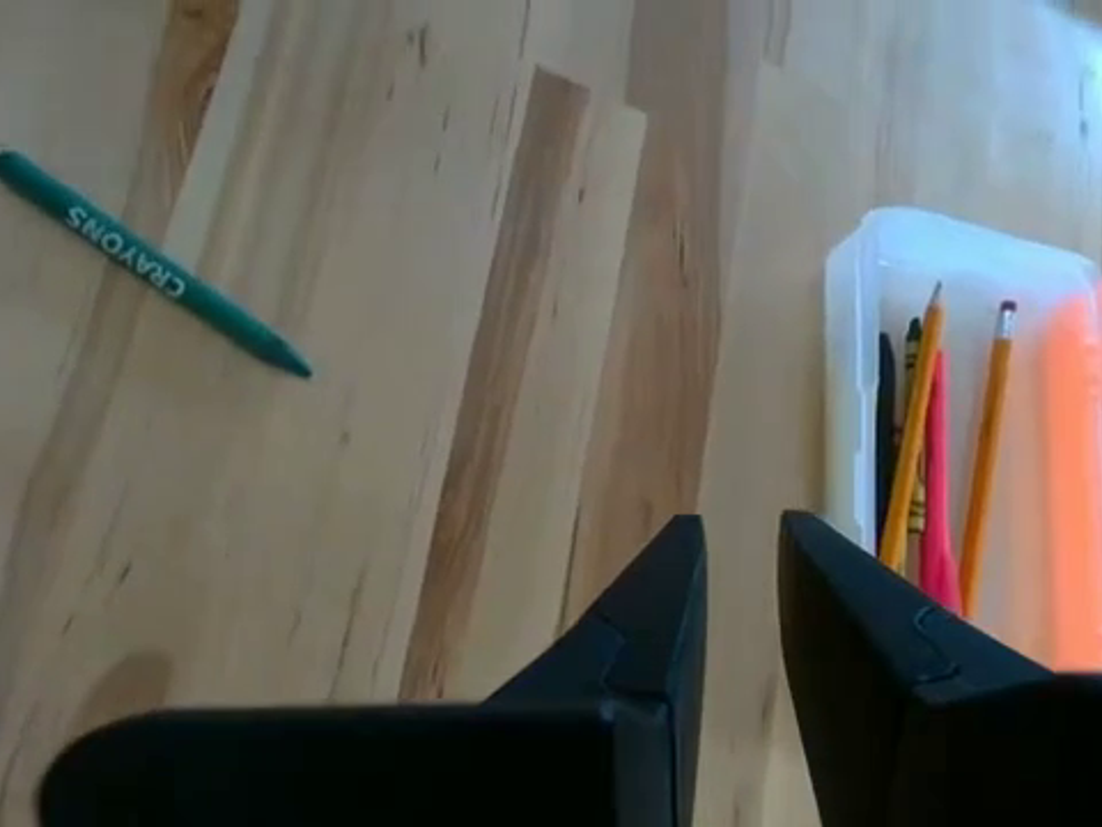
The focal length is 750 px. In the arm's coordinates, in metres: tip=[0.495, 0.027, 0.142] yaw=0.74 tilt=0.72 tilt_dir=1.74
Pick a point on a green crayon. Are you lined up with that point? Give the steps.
Green crayon: at (148, 260)
Spot straight below the gripper: (508, 565)
Offset right in the picture ~ -0.102 m
Offset up in the picture ~ 0.077 m
Picture right, in the arm's axes = (cos(yaw), sin(yaw)) = (cos(0.74), sin(0.74)) = (0.738, 0.674)
Picture up, in the arm's axes = (-sin(yaw), cos(yaw)) = (-0.674, 0.738)
Move = offset right * picture right + offset up * picture up = -0.102 * (0.738, 0.674) + 0.077 * (-0.674, 0.738) = (-0.127, -0.012) m
Target = tip + move = (0.495, 0.027) + (-0.127, -0.012) = (0.368, 0.015) m
Distance to move = sqrt((-0.127)**2 + (-0.012)**2) = 0.128 m
Lined up (within 0.02 m)? 0.128 >= 0.02, so no
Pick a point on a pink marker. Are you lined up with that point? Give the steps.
Pink marker: at (937, 518)
Spot straight below the gripper: (508, 565)
Offset right in the picture ~ 0.165 m
Offset up in the picture ~ 0.020 m
Picture right, in the arm's axes = (cos(yaw), sin(yaw)) = (cos(0.74), sin(0.74)) = (0.738, 0.674)
Picture up, in the arm's axes = (-sin(yaw), cos(yaw)) = (-0.674, 0.738)
Move = offset right * picture right + offset up * picture up = 0.165 * (0.738, 0.674) + 0.020 * (-0.674, 0.738) = (0.108, 0.126) m
Target = tip + move = (0.495, 0.027) + (0.108, 0.126) = (0.603, 0.153) m
Distance to move = sqrt(0.108**2 + 0.126**2) = 0.166 m
Lined up (within 0.02 m)? 0.166 >= 0.02, so no
